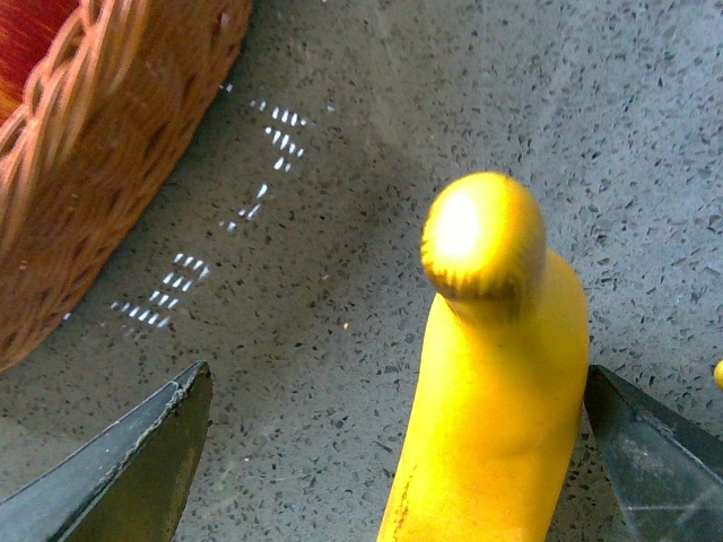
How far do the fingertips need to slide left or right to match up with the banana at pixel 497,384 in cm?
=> right: 1.6
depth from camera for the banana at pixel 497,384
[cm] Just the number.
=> 7.9
